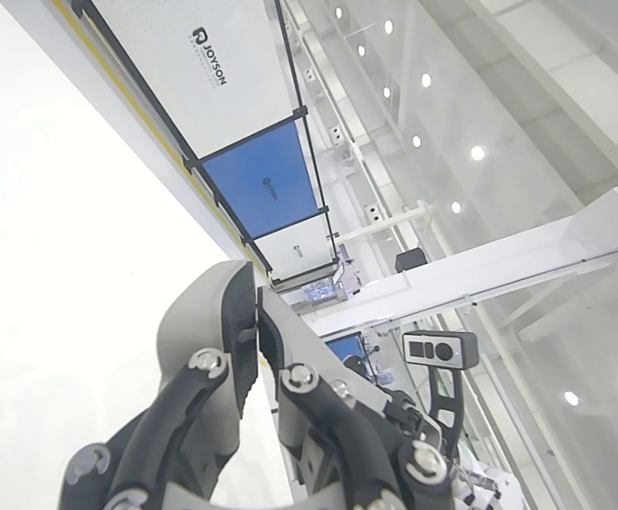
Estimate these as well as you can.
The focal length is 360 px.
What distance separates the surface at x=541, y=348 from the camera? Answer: Close to 4.23 m.
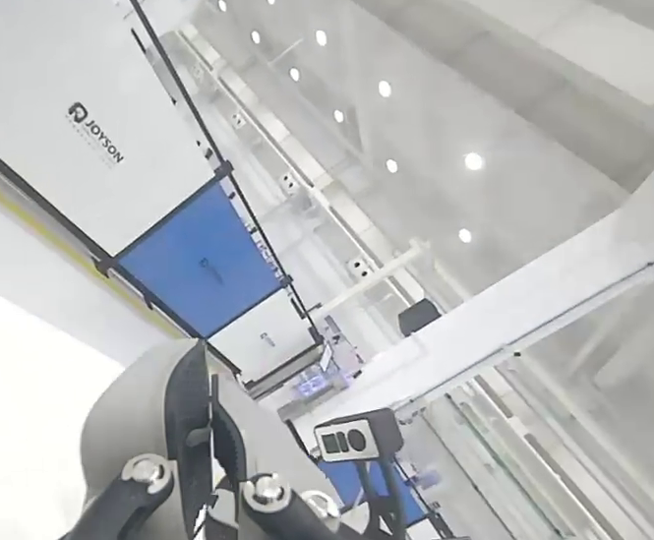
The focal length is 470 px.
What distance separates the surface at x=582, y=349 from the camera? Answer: Close to 4.34 m.
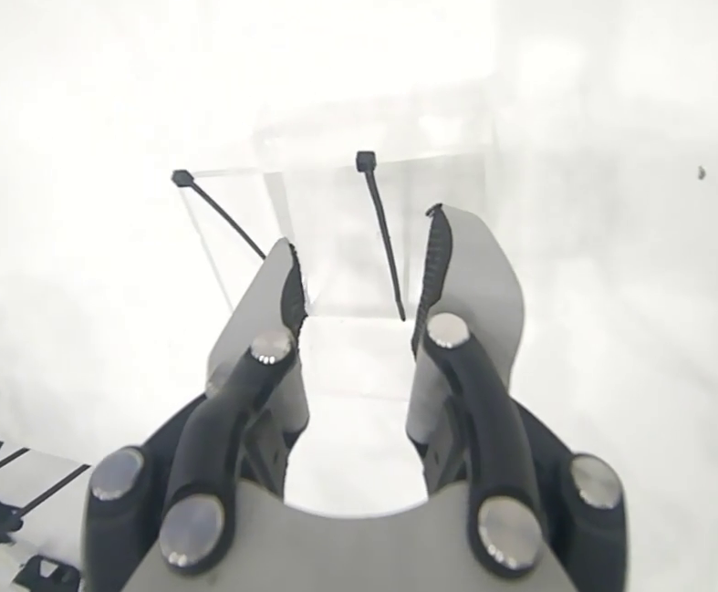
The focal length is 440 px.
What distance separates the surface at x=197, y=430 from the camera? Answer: Close to 0.07 m.
